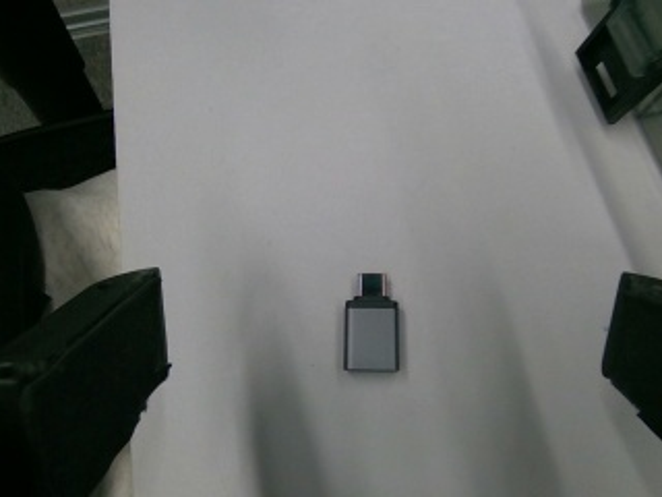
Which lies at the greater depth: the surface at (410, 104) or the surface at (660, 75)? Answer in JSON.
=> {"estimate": "surface at (410, 104)"}
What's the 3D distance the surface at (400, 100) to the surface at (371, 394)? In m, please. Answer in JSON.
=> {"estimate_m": 0.093}
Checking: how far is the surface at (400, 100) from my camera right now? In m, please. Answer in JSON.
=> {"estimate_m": 0.148}
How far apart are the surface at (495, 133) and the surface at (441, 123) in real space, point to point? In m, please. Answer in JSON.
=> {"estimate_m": 0.017}
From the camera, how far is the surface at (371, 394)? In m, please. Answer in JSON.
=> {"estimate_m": 0.120}
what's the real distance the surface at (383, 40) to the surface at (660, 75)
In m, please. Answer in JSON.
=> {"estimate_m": 0.084}
